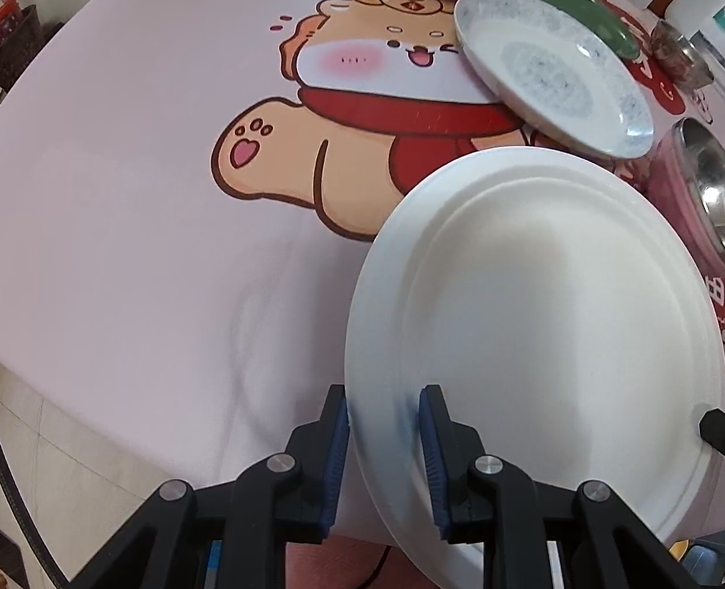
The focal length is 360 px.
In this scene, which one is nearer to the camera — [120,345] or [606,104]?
[120,345]

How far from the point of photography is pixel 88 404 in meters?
0.14

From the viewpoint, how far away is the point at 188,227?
0.531 ft

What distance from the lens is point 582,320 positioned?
0.495 feet

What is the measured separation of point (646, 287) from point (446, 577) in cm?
17.9

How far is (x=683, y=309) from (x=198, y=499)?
24.7 centimetres

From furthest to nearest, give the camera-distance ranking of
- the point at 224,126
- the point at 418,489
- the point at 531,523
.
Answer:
the point at 224,126 > the point at 418,489 > the point at 531,523

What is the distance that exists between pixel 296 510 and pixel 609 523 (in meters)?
0.07

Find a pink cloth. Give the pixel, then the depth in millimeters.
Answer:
(121, 215), 159 millimeters

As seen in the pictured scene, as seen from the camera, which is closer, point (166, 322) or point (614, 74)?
point (166, 322)

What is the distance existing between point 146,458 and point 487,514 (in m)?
0.15

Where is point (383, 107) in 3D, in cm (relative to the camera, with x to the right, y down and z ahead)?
(1.1, -11.0, 19.0)

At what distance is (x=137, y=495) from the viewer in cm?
13.2

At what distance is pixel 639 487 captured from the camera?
0.13 m

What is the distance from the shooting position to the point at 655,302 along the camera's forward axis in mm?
154

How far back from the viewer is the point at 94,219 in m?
0.16

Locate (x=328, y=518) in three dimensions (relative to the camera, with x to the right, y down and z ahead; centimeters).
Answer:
(-0.8, 4.9, 6.7)

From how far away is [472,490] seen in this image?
0.07 metres
